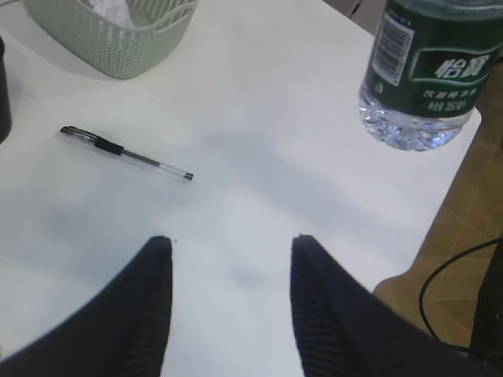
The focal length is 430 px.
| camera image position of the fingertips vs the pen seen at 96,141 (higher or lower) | lower |
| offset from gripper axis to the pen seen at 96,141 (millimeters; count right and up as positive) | -146, -83 |
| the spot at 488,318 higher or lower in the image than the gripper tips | lower |
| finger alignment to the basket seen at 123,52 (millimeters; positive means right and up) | -121, +5 |
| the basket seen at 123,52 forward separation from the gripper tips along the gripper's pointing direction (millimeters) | 396 |
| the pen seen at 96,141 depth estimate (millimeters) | 470 |
